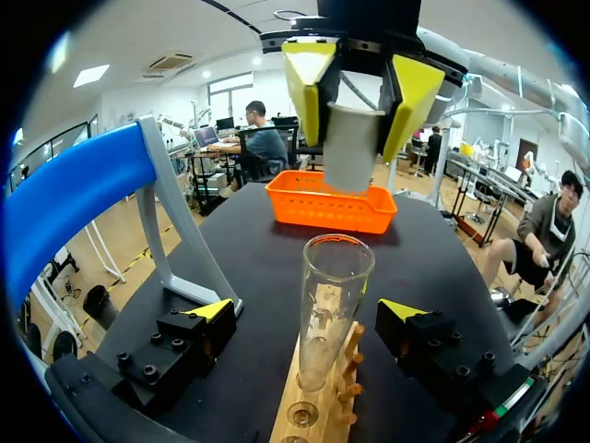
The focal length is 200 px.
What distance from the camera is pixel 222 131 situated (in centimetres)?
481.3

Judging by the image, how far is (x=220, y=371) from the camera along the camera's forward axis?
178 mm

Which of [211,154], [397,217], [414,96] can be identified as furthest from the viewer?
[211,154]

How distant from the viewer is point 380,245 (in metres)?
0.398

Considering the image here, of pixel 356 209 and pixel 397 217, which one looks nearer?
pixel 356 209

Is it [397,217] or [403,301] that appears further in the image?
[397,217]

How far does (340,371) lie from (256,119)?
185.3 cm

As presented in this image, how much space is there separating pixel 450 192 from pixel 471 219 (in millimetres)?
1045

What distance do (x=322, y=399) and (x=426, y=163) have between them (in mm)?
4843

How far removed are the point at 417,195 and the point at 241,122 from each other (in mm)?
5112

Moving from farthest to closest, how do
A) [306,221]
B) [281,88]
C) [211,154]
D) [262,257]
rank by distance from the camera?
[281,88] → [211,154] → [306,221] → [262,257]

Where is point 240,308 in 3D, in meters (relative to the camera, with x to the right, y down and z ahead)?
(-0.093, 0.112, 0.257)

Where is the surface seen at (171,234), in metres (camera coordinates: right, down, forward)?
(-1.423, 0.042, 1.752)

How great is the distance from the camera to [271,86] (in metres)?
4.236

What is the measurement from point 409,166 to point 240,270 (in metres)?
4.751

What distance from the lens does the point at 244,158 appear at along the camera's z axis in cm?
131.3

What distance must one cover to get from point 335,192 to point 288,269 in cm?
28.2

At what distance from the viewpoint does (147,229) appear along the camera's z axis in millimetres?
205

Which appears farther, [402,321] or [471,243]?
[471,243]

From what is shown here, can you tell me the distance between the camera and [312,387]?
0.150 m

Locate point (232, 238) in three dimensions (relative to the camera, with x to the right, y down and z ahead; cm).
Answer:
(-15.9, 1.7, 41.2)

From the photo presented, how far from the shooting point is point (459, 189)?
6.001 ft

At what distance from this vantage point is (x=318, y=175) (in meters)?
0.520
